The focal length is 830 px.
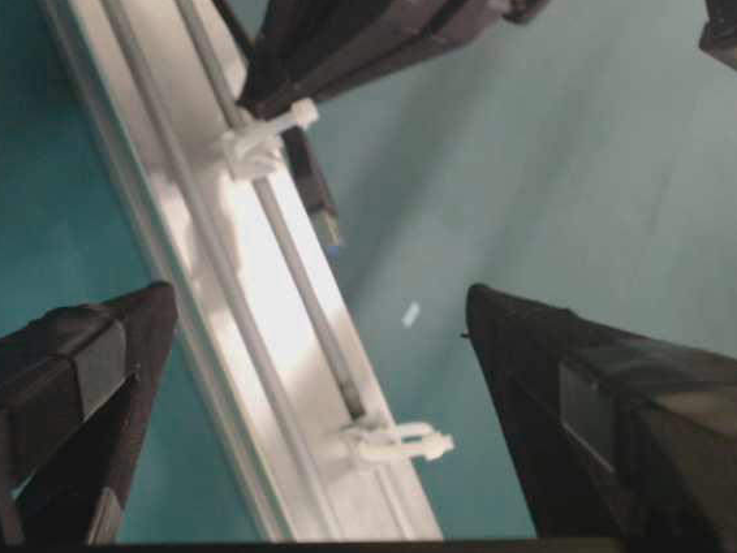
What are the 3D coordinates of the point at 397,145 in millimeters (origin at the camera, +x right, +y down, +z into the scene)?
(14, -62, 393)

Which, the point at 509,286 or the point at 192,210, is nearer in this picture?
the point at 192,210

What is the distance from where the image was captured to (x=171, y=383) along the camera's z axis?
30.5 cm

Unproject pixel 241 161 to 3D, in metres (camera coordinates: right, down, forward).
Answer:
(-0.047, -0.042, 0.304)

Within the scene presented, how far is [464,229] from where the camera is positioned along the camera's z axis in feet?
1.331

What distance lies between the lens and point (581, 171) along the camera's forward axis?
1.526ft

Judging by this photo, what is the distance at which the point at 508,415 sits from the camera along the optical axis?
14.7 centimetres

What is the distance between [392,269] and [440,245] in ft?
0.107

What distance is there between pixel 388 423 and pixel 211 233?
0.328ft

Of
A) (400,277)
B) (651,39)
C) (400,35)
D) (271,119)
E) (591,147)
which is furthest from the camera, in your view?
(651,39)

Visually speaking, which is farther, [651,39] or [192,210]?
[651,39]

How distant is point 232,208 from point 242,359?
0.188 feet

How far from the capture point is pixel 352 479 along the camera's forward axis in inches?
12.10

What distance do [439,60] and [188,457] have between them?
236mm

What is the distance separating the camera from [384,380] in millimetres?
359

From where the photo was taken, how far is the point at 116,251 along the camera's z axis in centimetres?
30.5

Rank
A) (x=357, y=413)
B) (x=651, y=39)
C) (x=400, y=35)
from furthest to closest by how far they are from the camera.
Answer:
(x=651, y=39) > (x=357, y=413) > (x=400, y=35)

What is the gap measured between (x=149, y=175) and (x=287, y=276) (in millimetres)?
63

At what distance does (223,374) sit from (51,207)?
0.283ft

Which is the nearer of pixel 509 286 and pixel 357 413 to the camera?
pixel 357 413

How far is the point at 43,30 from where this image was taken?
1.011 feet

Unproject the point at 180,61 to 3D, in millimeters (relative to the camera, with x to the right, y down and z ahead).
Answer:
(-72, -82, 313)

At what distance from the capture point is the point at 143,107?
0.989 feet
